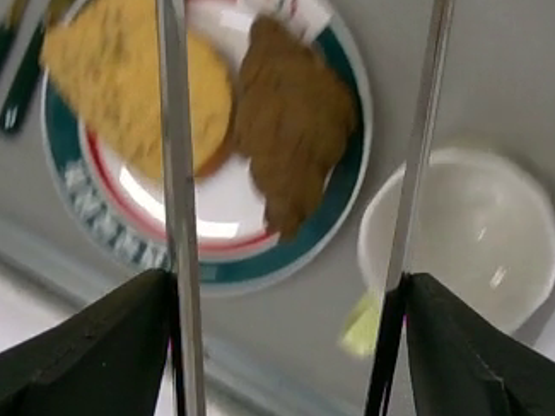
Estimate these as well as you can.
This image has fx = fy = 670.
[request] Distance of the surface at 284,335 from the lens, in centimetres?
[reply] Estimated at 42.3 cm.
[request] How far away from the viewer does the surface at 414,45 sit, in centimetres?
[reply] 36.6 cm from the camera.
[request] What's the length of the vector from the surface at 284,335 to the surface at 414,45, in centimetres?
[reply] About 19.3 cm apart.
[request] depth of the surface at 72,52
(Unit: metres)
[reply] Depth: 0.380 m.
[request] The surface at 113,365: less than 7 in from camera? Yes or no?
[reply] yes
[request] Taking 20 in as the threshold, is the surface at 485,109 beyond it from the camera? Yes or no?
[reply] no
